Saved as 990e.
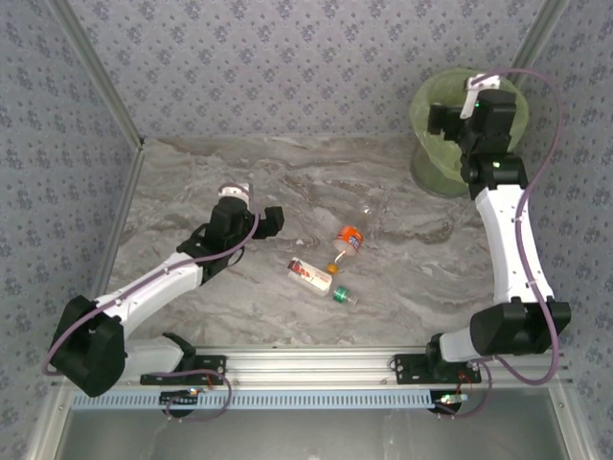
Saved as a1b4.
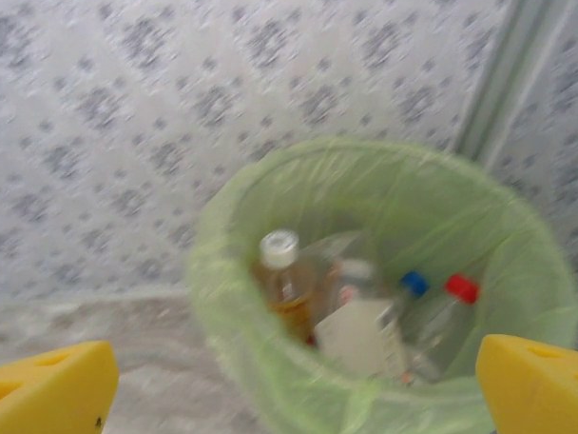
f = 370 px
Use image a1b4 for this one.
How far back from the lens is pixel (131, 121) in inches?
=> around 15.6 inches
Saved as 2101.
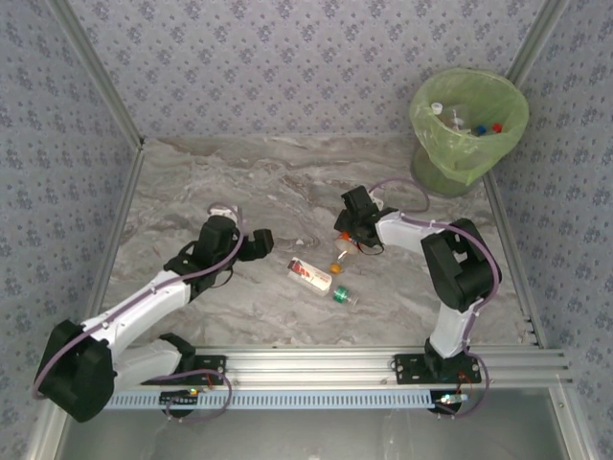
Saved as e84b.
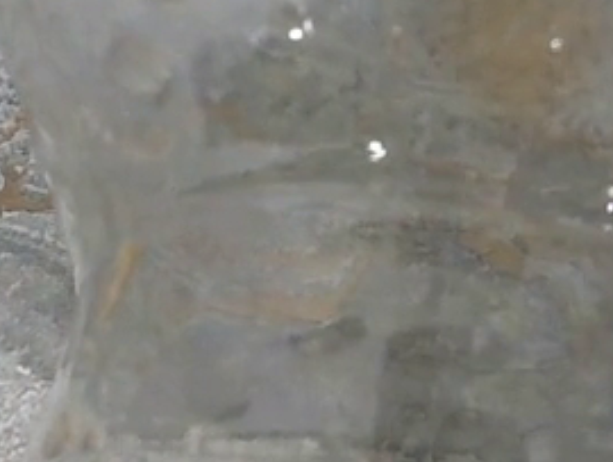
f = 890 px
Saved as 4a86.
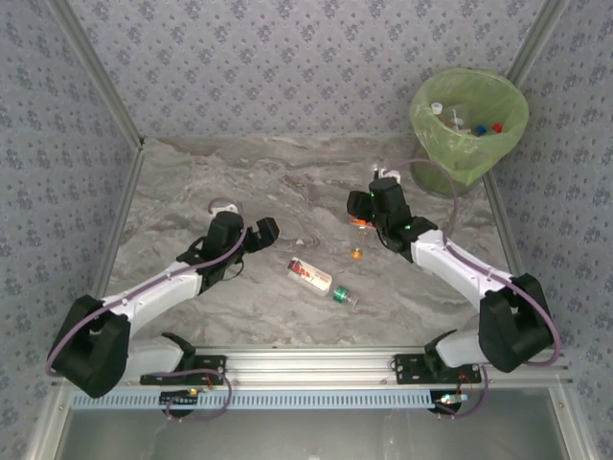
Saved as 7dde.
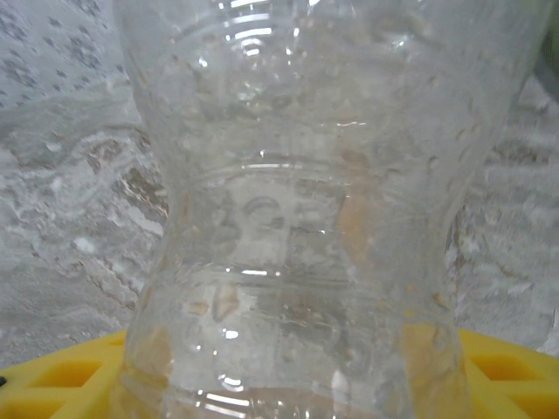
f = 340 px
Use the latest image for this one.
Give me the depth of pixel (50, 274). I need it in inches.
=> around 13.6 inches
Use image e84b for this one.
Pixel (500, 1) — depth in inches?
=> around 4.2 inches
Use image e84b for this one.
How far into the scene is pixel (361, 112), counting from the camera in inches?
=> around 4.4 inches
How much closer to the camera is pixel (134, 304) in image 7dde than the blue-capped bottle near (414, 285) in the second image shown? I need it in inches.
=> 5.1 inches
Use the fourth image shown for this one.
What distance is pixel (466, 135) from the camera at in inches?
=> around 4.2 inches
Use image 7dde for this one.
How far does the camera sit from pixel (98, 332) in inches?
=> around 11.8 inches
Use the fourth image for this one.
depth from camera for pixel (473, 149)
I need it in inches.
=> around 4.2 inches
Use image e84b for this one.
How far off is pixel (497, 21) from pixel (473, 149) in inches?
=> around 0.6 inches
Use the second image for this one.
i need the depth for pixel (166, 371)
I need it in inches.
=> around 19.0 inches
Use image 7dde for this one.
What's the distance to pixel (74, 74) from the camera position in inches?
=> around 19.5 inches
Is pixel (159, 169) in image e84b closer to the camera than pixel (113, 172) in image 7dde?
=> yes
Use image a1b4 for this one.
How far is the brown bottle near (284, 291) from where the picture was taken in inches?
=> around 12.3 inches
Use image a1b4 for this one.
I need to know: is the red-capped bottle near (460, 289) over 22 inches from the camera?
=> no
